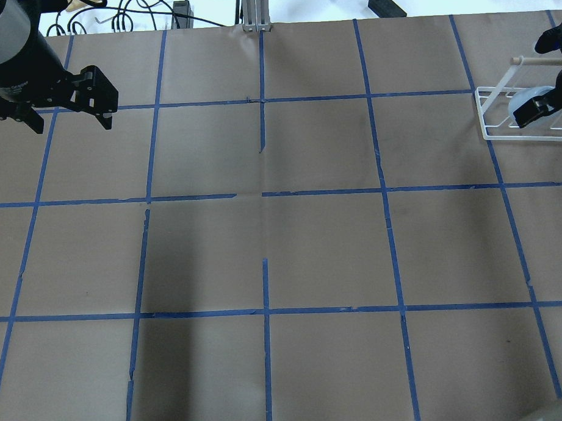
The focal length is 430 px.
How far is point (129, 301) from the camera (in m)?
0.807
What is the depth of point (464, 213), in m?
0.842
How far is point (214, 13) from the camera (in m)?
1.218
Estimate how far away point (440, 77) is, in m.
0.985
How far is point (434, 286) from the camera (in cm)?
78.8
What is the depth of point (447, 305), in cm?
77.3
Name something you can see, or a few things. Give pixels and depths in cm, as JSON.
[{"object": "black power adapter", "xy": [380, 3], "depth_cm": 116.6}]
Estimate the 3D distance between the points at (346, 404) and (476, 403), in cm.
21.5
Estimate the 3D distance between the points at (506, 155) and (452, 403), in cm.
51.4
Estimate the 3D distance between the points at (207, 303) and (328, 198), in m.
0.319
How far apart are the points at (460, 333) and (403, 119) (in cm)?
45.8
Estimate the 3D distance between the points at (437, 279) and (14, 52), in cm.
74.8
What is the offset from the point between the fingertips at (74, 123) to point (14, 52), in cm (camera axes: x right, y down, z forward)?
1.9, -3.3, -17.4
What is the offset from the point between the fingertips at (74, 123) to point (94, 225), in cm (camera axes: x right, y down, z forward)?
-8.9, 15.1, 31.1
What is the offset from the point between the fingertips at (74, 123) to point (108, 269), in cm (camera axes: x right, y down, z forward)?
-4.8, 23.6, 27.1
